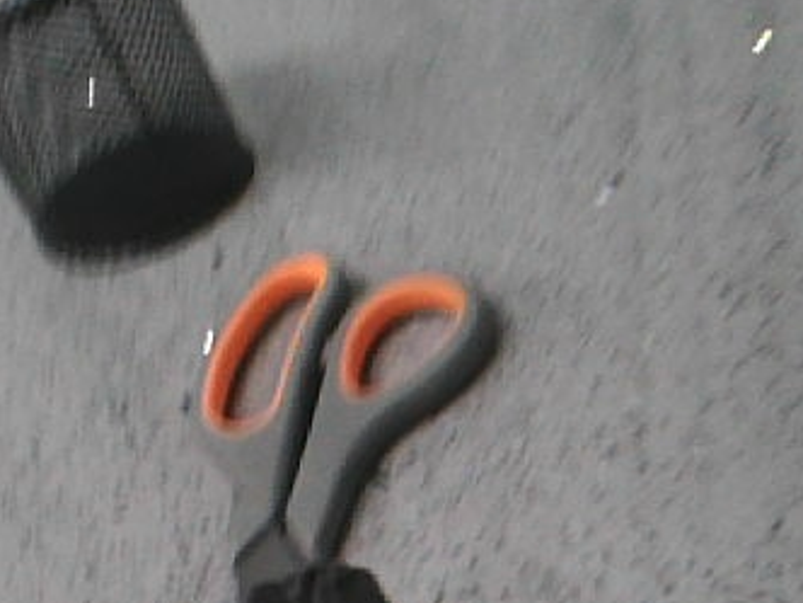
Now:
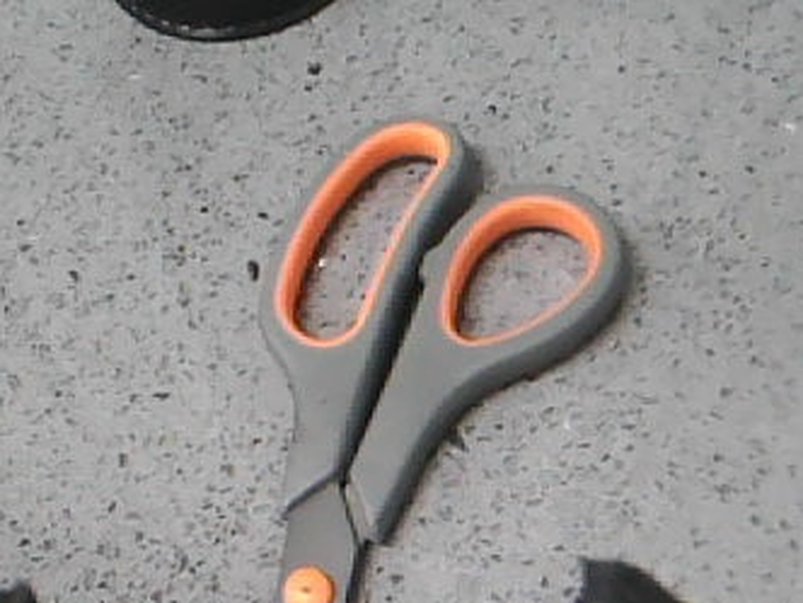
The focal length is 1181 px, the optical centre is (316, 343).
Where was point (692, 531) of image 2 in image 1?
[592, 490]
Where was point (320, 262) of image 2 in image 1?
[243, 381]
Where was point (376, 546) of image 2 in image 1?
[321, 569]
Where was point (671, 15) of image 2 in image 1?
[494, 152]
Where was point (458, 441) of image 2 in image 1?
[380, 478]
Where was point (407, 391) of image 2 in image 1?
[325, 441]
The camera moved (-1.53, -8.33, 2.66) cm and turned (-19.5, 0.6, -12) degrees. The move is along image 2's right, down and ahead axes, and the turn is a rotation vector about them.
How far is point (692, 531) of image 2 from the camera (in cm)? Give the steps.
Same point in image 1: (592, 490)
Lens distortion: small
Corrected for the turn = (592, 490) rotated by (19.5, -0.6, 12) degrees = (587, 140)
Disparity in y = 140 - 531 = -391 px
Pixels from centre = 140 - 343 = -203 px
Depth = (focal length · move down - pixels from centre · move ahead) / disparity = (1181 · (-8.33) - (-203) · 2.66) / (-391) = (-9837.73 - (-539.98)) / (-391) = -9297.75 / (-391) = 23.8 cm
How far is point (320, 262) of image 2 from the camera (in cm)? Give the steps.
Same point in image 1: (243, 381)
Lens distortion: small
Corrected for the turn = (243, 381) rotated by (19.5, -0.6, 12) degrees = (264, -49)
Disparity in y = -49 - 262 = -311 px
Pixels from centre = -49 - 343 = -392 px
Depth = (focal length · move down - pixels from centre · move ahead) / disparity = (1181 · (-8.33) - (-392) · 2.66) / (-311) = (-9837.73 - (-1042.72)) / (-311) = -8795.01 / (-311) = 28.3 cm
